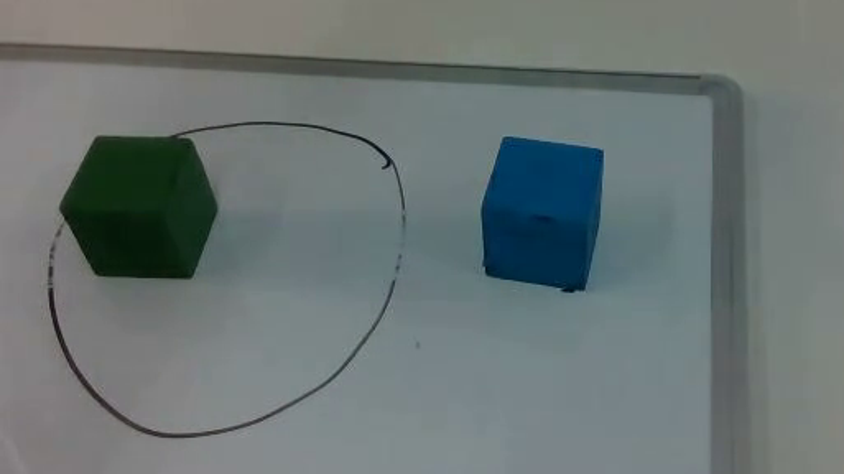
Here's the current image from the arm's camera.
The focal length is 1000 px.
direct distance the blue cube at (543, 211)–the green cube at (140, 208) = 18.1 cm
